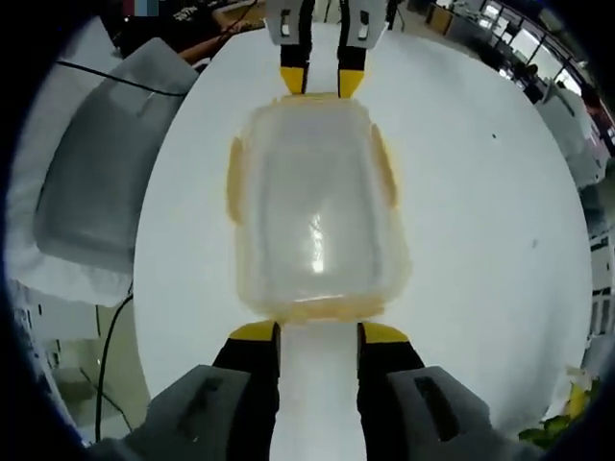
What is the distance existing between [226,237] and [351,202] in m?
0.13

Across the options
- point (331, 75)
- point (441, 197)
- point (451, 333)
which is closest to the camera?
point (451, 333)

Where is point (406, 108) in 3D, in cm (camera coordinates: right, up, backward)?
(13.9, 19.1, -24.2)

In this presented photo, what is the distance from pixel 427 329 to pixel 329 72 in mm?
396

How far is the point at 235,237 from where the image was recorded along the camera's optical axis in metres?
0.20

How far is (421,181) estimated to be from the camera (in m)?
0.21

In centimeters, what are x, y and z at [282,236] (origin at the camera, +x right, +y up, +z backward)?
(-3.1, -0.2, -18.8)

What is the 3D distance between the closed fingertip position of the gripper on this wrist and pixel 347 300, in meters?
0.05

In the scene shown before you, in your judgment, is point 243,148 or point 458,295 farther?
point 243,148

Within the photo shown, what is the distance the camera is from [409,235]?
193 millimetres

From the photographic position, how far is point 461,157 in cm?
21.9

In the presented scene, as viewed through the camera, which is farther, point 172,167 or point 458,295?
point 172,167

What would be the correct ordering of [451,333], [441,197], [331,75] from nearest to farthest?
[451,333], [441,197], [331,75]

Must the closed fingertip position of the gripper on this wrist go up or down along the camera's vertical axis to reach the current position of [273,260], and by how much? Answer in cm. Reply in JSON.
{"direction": "up", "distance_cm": 3.1}

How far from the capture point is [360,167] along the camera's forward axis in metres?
0.21

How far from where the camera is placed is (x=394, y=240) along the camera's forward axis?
0.630ft

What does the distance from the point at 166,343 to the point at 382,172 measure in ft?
1.06

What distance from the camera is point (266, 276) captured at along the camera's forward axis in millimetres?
182

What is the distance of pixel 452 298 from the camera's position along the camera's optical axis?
0.17 meters

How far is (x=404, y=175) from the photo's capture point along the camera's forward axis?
21.1 centimetres

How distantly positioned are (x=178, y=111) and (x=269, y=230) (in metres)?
0.32

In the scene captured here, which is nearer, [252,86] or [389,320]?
[389,320]

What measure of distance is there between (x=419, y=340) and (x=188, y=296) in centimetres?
24.6

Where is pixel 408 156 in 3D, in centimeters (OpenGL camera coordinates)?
(11.5, 9.6, -21.8)

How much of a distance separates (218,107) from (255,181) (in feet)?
0.60

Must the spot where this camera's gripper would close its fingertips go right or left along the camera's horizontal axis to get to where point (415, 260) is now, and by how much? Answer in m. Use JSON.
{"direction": "right", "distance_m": 0.090}

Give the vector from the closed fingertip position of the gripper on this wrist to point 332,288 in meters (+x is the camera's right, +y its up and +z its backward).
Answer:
(0.003, 0.009, -0.043)
